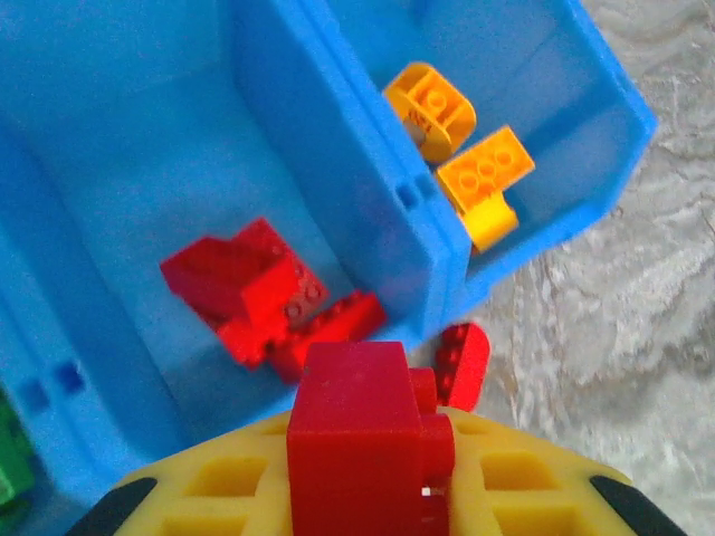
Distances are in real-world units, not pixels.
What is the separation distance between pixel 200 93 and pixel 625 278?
350 millimetres

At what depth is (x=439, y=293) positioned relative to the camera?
0.210m

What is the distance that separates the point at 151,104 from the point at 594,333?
35.5 centimetres

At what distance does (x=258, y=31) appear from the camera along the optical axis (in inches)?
8.83

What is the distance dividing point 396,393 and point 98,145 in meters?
0.273

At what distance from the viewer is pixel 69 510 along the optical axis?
0.218 m

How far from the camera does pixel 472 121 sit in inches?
11.65

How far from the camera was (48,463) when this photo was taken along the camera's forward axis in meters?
0.137

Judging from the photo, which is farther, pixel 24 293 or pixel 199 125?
pixel 199 125

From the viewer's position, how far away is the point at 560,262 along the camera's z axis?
0.340 meters

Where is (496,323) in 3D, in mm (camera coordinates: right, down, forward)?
(96, 39, 315)

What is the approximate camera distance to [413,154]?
19.4 cm

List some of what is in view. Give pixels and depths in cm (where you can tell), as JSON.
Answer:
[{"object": "curved red brick", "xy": [460, 362], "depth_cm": 26.8}, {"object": "bench", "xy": [626, 336], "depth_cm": 34.3}, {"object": "green brick", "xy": [9, 470]}]

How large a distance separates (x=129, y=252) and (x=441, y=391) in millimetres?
205

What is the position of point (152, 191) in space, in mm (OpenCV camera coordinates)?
(-129, -47, 267)

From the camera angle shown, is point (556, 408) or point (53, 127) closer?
point (53, 127)

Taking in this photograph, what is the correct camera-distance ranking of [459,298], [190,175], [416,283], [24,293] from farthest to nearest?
[190,175]
[459,298]
[416,283]
[24,293]

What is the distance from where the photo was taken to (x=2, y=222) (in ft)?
0.489
